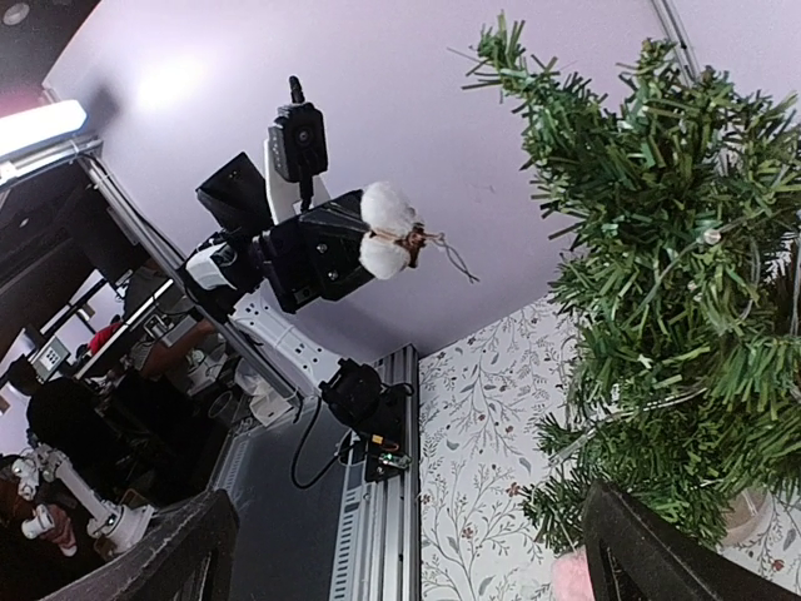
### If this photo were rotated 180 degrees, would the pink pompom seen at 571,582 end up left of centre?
Yes.

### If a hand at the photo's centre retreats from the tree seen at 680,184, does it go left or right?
Left.

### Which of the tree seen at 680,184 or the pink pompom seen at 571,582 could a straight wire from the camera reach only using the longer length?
The pink pompom.

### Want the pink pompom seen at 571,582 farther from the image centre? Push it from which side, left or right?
Left.

